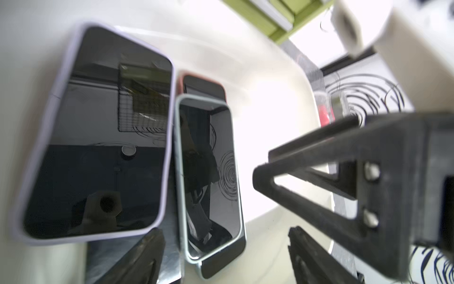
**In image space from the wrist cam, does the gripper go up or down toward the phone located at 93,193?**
up

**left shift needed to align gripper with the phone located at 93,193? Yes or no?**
yes

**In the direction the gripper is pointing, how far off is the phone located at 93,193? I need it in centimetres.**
1.4 centimeters

